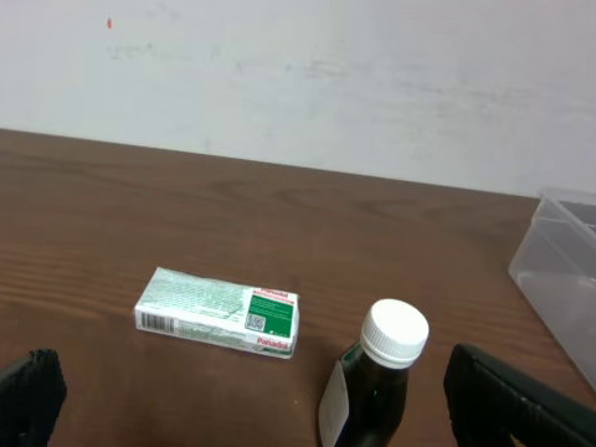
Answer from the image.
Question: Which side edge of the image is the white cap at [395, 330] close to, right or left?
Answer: Right

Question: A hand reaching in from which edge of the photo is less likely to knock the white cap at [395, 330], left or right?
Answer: Left

